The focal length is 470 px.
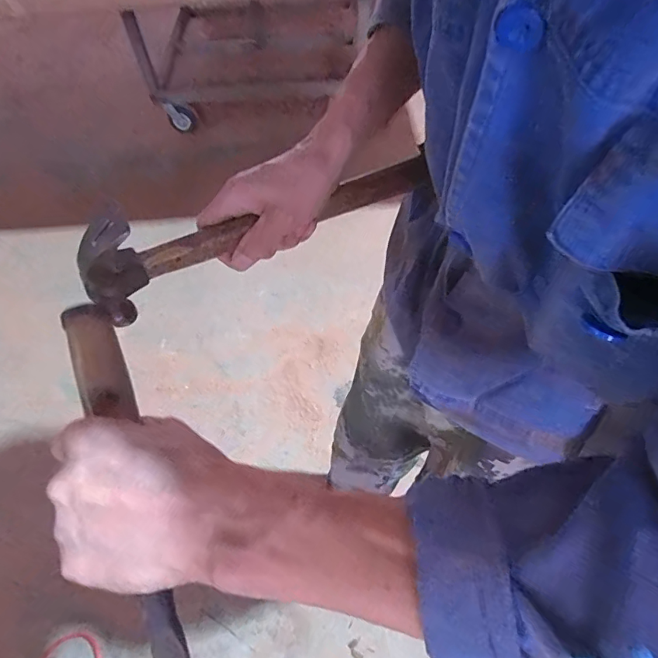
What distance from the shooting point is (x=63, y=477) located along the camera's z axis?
0.738 feet

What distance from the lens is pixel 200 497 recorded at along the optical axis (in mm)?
221

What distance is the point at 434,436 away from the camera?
59.7cm

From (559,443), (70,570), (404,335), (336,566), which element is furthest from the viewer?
(404,335)

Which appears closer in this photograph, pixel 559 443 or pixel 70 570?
pixel 70 570

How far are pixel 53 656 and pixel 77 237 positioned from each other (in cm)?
154.6

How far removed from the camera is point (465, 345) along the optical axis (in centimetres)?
36.6

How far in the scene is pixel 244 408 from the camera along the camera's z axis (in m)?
1.356

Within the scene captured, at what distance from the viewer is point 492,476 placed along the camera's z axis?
0.455 m

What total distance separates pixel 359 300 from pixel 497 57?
4.419 feet

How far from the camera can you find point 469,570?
18.1 cm

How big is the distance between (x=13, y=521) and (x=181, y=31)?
7.828 feet

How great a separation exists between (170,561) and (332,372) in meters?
1.187

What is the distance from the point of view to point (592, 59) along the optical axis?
0.500 ft

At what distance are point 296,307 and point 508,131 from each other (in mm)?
1389

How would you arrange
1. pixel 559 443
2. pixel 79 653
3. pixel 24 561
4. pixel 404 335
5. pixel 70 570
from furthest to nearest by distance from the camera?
pixel 24 561
pixel 79 653
pixel 404 335
pixel 559 443
pixel 70 570

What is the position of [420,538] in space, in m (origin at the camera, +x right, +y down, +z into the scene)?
(0.038, 0.087, 0.194)

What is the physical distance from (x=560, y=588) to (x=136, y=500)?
18.4 centimetres

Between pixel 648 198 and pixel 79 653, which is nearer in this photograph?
pixel 648 198

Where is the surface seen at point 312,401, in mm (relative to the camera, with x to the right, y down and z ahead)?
(-51, 211, 1359)

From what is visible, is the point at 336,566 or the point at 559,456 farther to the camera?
the point at 559,456

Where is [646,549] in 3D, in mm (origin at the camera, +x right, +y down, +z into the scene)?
(112, 78, 168)

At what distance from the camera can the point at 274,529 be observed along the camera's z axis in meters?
0.208
